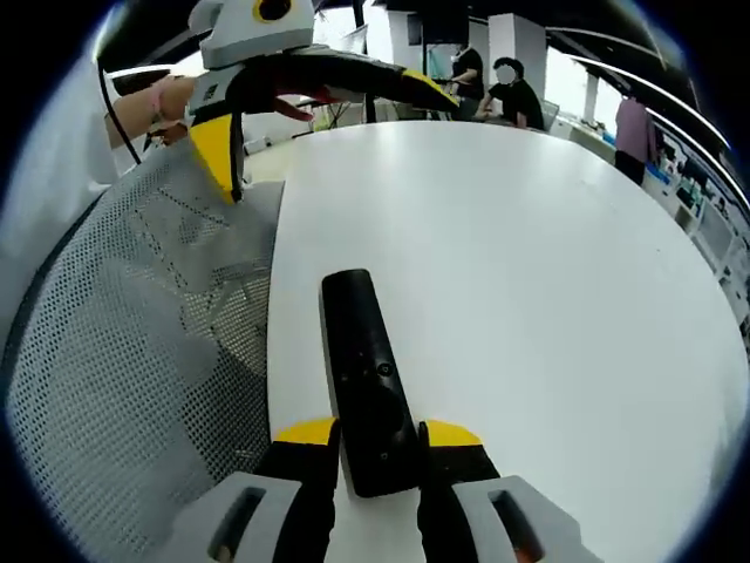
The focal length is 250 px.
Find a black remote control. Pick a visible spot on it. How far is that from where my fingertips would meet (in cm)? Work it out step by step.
Where the fingertips would meet: at (397, 400), depth ≈ 12.8 cm
Black remote control: at (381, 445), depth ≈ 10.5 cm
Forward = object depth − fingertip depth = 10.5 − 12.8 = -2.3 cm
Right of the fingertips ≈ -0.9 cm
Down from the fingertips ≈ 1.5 cm
Straight-line distance = √(forward² + right² + down²) = √((-2.3)² + (-0.9)² + 1.5²) = 2.9 cm
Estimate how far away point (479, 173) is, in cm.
33.0
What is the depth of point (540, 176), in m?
0.34
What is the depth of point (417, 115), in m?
1.64
